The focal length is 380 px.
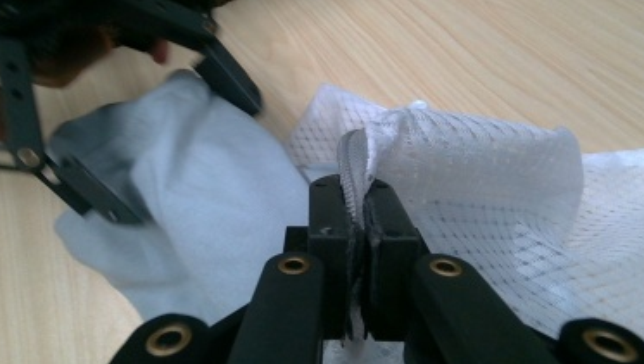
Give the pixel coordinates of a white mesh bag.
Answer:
(479, 185)

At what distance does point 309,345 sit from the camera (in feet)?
0.169

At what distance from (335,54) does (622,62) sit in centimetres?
20.6

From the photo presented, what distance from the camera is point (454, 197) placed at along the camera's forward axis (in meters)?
0.170

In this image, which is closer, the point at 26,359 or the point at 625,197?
the point at 26,359

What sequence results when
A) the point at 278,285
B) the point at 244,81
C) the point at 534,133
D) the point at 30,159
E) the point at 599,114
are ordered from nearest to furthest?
the point at 278,285, the point at 30,159, the point at 534,133, the point at 244,81, the point at 599,114

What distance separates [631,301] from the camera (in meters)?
0.190

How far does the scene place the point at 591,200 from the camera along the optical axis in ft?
0.698

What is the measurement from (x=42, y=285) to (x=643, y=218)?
0.337 m

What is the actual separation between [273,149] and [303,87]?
4.82 inches

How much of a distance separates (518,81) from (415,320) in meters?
0.253

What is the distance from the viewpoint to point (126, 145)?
0.171 meters

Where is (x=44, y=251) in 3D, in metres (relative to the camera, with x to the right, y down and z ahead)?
(-0.169, 0.042, 0.222)

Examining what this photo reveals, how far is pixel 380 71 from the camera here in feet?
0.923

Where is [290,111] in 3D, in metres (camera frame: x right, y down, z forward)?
(-0.022, -0.050, 0.267)

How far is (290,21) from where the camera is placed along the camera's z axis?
316mm

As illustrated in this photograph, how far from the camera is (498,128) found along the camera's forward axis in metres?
0.152

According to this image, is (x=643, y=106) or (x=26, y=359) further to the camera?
(x=643, y=106)

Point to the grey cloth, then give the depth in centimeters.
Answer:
(178, 195), 14.9 centimeters
